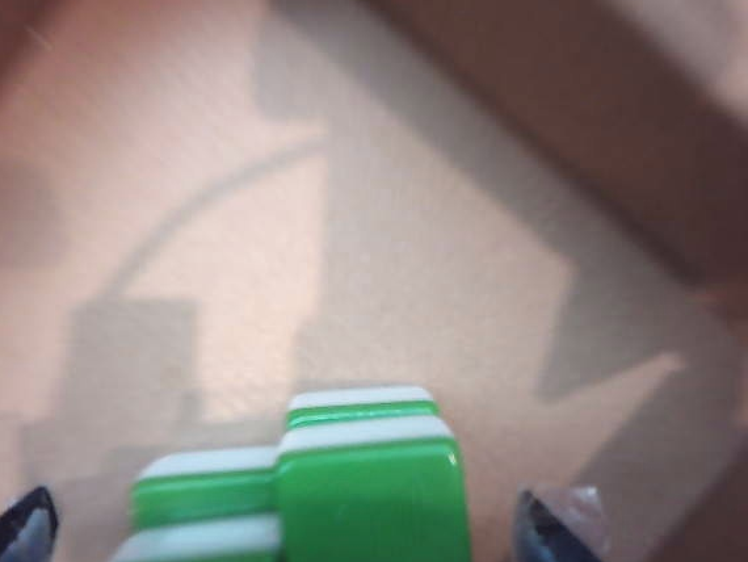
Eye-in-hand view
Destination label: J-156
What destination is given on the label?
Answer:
The destination on the label is J-156.
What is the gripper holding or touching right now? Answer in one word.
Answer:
Nothing
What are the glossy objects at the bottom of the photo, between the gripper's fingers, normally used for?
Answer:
They look like pieces used for playing mahjong.
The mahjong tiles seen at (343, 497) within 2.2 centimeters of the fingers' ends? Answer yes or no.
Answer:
yes
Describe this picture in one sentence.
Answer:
A blurry close-up shows several green and white blocks that look like mahjong tiles on a tan surface crossed by shadows, with the dark tips of a gripper at the lower edges.
